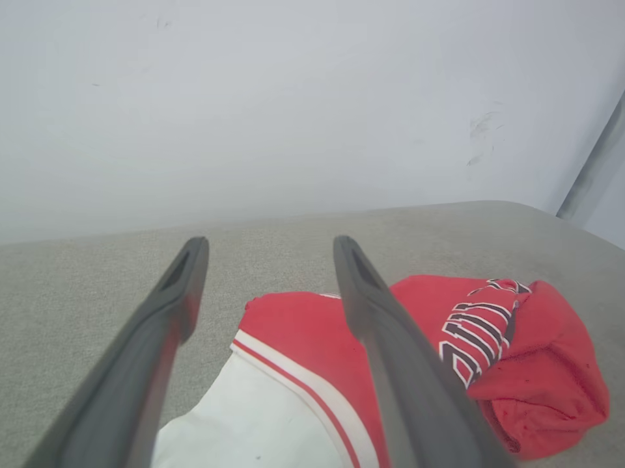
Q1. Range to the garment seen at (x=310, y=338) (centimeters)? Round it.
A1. About 25 cm

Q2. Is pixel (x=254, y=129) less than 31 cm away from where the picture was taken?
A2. No

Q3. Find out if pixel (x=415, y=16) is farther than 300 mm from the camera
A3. Yes

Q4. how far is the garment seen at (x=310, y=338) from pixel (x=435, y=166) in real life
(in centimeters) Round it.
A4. About 69 cm

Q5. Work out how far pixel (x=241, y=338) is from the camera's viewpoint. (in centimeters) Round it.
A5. About 26 cm

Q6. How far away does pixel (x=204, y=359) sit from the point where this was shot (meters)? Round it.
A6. About 0.25 m

